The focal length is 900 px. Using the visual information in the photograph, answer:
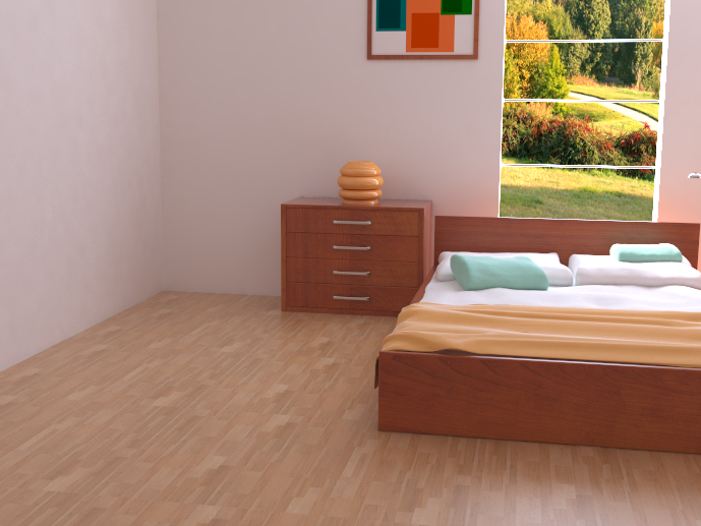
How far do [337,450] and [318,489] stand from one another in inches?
13.0

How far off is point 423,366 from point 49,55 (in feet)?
7.90

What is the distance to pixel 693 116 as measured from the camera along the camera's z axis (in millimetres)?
4983

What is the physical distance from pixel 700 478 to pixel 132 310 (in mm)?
3330

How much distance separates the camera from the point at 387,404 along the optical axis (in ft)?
10.7

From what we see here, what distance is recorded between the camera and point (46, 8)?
4.22 metres

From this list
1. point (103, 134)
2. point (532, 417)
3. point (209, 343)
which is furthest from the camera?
point (103, 134)

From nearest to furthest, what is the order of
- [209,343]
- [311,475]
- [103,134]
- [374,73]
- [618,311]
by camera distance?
[311,475] < [618,311] < [209,343] < [103,134] < [374,73]

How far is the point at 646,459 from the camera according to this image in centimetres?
303

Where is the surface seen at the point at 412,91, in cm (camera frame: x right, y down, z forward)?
(36, -100, 525)

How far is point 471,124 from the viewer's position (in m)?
5.22

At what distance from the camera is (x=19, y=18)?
4009 mm

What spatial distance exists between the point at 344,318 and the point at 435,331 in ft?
5.32

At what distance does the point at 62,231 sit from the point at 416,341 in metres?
2.07

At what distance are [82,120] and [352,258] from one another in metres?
1.61

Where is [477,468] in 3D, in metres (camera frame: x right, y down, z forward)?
(0.41, 0.67, 2.95)

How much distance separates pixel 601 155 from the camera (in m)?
7.12

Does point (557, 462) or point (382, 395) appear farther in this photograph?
point (382, 395)

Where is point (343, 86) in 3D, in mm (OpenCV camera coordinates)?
(-42, -1042, 5325)

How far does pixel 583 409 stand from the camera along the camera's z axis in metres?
3.12

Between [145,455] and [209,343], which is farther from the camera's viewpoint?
[209,343]

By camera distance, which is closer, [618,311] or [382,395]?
[382,395]

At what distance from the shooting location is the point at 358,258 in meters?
5.06
